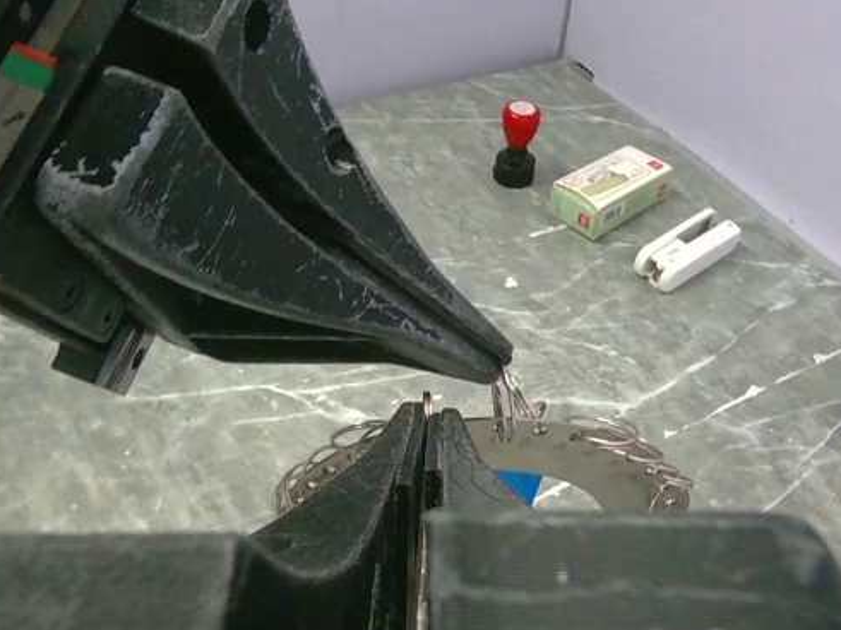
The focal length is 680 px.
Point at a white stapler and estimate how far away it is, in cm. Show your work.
Pixel: (701, 240)
Opposite edges: (673, 227), (700, 270)
Span in the image = √((700 − 673)² + (270 − 227)²) = 51 px
Physical span ≈ 4.4 cm
Distance = focal length × physical span ÷ span in the image = 680 × 4.4 ÷ 51 = 58.7 cm
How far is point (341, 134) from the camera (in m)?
0.134
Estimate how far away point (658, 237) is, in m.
0.619
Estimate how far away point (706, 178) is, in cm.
69.0
